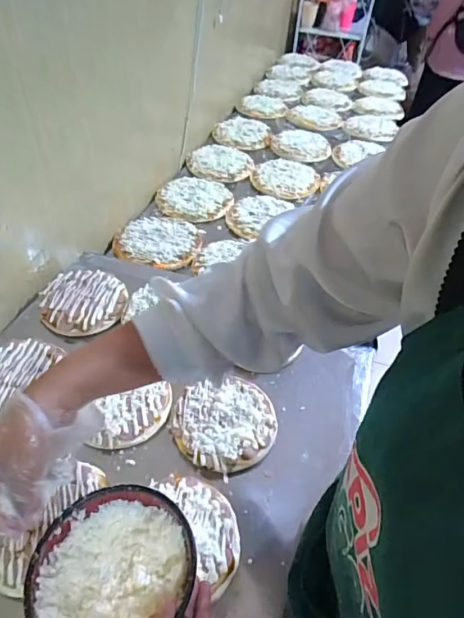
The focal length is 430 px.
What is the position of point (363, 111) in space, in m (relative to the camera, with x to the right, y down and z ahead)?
(0.536, -0.807, 1.744)

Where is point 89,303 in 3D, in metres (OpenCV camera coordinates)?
(-0.254, -0.011, 0.760)

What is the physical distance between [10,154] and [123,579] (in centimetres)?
63.2

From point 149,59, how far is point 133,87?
0.269 ft

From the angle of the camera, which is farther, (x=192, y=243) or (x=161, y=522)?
(x=192, y=243)

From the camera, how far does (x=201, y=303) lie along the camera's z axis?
370 mm

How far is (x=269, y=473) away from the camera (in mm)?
590

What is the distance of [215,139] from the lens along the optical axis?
1.512 metres

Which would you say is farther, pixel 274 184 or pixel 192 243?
pixel 274 184

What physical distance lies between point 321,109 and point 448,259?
5.910ft

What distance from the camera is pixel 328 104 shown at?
6.102 ft

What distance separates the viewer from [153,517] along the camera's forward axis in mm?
422

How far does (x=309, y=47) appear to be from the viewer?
239.2cm

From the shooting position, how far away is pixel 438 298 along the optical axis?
0.251 m

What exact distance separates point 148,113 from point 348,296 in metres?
1.148

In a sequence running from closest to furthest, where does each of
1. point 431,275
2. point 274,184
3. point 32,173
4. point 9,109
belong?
point 431,275
point 9,109
point 32,173
point 274,184

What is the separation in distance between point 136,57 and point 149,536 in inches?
44.73

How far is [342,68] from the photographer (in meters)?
2.290

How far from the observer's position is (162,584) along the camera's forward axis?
0.379m

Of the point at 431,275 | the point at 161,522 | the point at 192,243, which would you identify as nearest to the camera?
the point at 431,275

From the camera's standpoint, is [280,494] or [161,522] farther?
[280,494]

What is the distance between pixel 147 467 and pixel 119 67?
3.301 feet

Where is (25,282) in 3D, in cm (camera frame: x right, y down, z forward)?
(-39.2, -5.0, 81.0)
